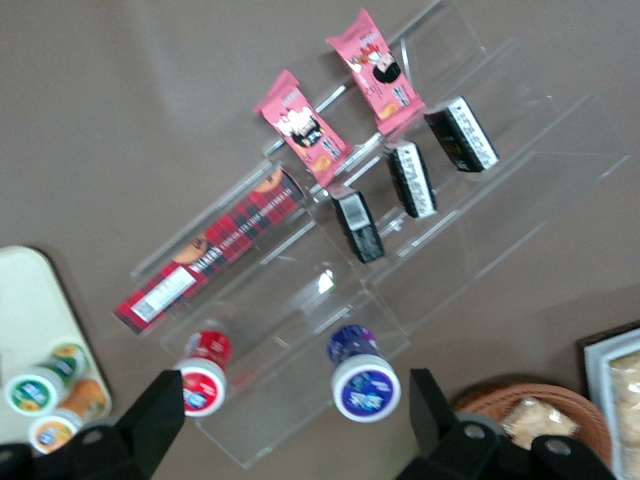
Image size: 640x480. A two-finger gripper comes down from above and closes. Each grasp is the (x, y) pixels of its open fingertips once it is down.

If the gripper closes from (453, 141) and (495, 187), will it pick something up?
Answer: No

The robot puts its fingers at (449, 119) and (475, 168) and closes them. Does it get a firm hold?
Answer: No

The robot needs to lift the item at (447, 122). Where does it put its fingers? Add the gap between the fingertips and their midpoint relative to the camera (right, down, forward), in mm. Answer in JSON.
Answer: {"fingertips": [[430, 155], [484, 114]], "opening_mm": 68, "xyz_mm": [136, -108, 393]}

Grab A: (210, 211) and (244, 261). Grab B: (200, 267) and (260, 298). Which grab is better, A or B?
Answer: A

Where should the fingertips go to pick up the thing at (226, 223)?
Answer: [[192, 226], [233, 270]]

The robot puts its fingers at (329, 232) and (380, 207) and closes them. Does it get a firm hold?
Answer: Yes

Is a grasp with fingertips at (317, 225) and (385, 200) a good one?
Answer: Yes

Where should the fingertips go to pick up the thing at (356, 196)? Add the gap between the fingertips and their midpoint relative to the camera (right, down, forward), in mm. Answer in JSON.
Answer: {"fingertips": [[333, 231], [377, 212]], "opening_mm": 50, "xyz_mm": [33, -19, 404]}

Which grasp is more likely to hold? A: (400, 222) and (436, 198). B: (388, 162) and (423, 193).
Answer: A

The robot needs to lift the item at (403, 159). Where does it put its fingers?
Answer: [[384, 186], [428, 169]]

